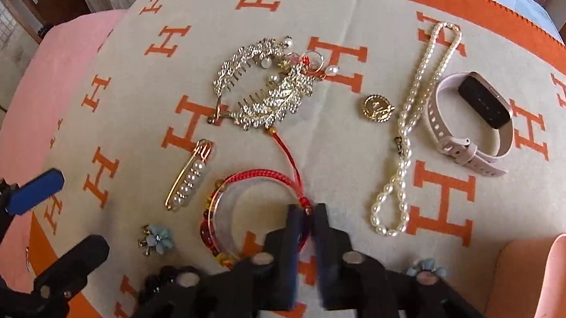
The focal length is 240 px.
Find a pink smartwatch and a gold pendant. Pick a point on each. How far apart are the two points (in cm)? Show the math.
Pink smartwatch: at (474, 118), depth ≈ 13.9 cm
Gold pendant: at (377, 108), depth ≈ 14.5 cm
Difference in the image plane ≈ 7.6 cm
Depth difference = 14.5 − 13.9 = 0.6 cm
Straight-line distance = √(difference in the image plane² + depth difference²) = √(7.6² + 0.6²) = 7.6 cm
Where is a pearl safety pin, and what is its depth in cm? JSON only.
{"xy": [189, 175], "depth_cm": 14.4}
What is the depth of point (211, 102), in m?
0.16
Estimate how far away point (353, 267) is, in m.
0.08
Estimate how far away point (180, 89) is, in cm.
17.1
